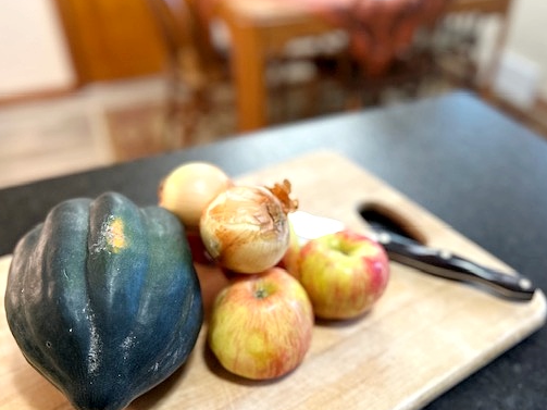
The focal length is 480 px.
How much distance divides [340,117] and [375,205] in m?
0.32

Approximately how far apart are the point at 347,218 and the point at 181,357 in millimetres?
354

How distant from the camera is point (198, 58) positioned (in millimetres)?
2040

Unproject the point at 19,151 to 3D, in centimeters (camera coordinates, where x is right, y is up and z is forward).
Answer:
(-122, 25, 235)

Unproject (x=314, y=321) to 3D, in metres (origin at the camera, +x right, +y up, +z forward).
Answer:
(0.05, -0.14, 0.55)

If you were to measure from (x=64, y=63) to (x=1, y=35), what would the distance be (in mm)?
326

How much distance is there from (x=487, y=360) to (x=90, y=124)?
245 centimetres

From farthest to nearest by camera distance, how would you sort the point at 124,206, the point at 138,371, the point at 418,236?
the point at 418,236, the point at 124,206, the point at 138,371

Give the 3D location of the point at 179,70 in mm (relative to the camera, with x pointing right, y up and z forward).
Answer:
(-391, 562, 2050)

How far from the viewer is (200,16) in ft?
6.57

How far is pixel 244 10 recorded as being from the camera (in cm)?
174

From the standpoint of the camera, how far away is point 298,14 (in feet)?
5.76

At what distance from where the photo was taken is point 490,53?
2.64 m

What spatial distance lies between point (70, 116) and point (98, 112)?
0.15m

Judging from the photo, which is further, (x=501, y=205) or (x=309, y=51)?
(x=309, y=51)

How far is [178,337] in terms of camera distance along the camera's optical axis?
17.2 inches

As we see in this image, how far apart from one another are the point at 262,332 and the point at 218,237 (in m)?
0.10

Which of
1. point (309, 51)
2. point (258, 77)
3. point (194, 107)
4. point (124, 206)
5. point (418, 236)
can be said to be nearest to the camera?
point (124, 206)

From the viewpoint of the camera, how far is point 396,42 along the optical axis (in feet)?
6.17

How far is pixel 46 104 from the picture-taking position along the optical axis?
275 cm

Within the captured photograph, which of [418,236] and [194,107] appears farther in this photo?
[194,107]

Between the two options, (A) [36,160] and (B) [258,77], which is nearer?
(B) [258,77]

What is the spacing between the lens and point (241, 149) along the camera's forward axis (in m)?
0.90
